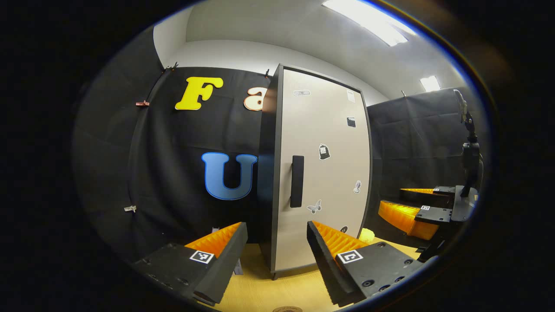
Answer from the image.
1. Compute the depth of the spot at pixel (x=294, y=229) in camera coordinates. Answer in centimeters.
~35.7 cm
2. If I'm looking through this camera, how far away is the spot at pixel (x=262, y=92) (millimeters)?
~879 mm
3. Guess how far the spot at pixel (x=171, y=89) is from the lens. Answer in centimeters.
~62.2 cm
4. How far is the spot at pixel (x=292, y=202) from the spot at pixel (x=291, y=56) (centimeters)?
~149.9 cm
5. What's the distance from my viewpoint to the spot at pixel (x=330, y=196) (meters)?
~0.397 m
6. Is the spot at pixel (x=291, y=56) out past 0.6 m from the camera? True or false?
true
